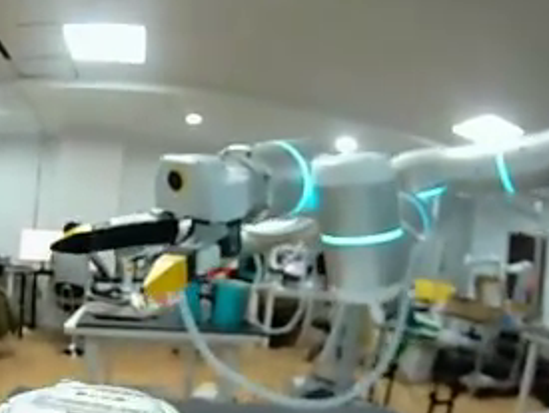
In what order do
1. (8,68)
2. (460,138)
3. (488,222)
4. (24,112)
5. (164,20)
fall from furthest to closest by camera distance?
(488,222), (460,138), (24,112), (8,68), (164,20)

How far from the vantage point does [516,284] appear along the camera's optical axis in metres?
4.694

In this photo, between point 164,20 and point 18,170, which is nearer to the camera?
point 164,20

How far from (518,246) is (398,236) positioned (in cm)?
576.2

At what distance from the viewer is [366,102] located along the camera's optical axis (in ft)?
13.114

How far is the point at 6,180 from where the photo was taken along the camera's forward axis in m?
4.168

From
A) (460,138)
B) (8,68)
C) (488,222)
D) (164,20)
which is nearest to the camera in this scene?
(164,20)

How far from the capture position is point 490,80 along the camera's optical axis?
3058 millimetres

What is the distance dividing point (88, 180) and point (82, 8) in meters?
2.412

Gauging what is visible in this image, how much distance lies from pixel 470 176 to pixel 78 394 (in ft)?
2.505

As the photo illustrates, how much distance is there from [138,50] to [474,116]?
3.081 metres

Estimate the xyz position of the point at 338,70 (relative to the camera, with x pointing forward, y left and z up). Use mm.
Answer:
(3426, -573, 1149)

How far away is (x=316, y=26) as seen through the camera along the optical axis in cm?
279.3

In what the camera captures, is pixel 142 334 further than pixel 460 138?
No

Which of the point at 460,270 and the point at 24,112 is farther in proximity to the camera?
the point at 460,270

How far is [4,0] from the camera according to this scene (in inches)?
84.62

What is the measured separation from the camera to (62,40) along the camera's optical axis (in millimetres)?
2832

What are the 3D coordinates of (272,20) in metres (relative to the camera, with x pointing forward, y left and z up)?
(2.761, -0.053, 1.298)

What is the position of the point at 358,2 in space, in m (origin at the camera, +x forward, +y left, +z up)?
(2.442, -0.588, 1.303)

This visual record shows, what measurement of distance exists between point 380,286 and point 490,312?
12.999 ft

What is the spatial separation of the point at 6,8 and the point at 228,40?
5.242ft

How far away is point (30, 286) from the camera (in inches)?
156.62

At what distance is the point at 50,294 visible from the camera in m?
3.904
